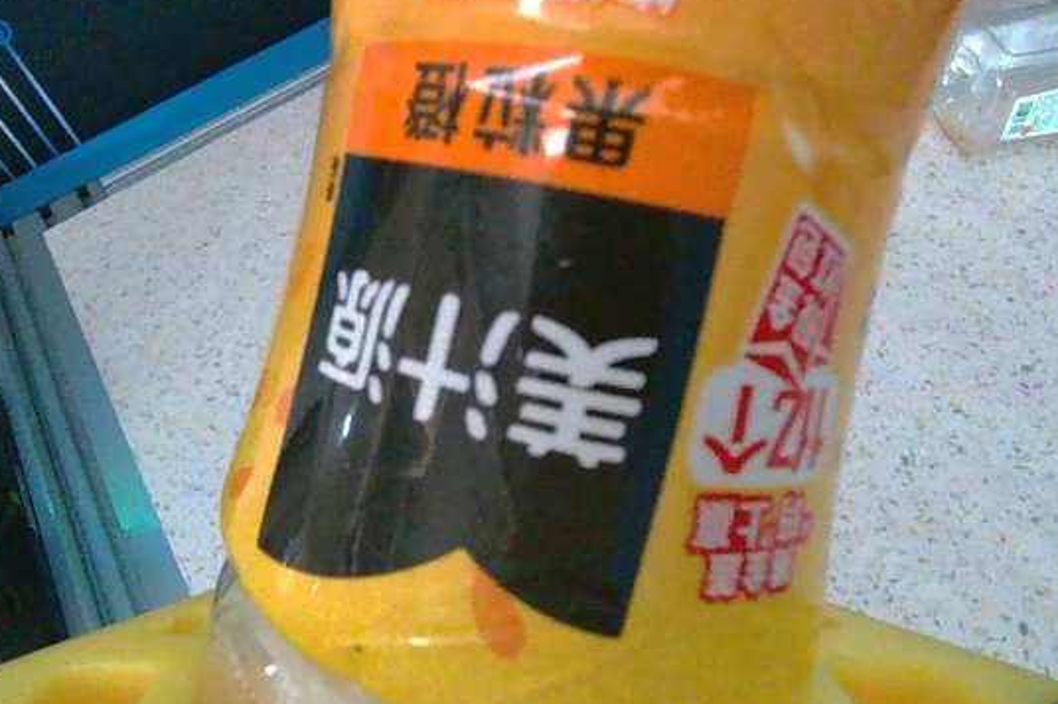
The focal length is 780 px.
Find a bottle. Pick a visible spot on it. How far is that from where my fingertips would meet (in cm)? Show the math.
Where the fingertips would meet: at (490, 627), depth ≈ 9.3 cm
Bottle: at (529, 486), depth ≈ 5.6 cm
Ahead = object depth - fingertip depth = 5.6 - 9.3 = -3.7 cm
Right of the fingertips ≈ 0.2 cm
Down from the fingertips ≈ -2.4 cm
Distance = √(ahead² + right² + down²) = √((-3.7)² + 0.2² + (-2.4)²) = 4.4 cm
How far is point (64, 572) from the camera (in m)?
0.36
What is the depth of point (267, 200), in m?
0.50
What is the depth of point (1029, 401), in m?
0.32
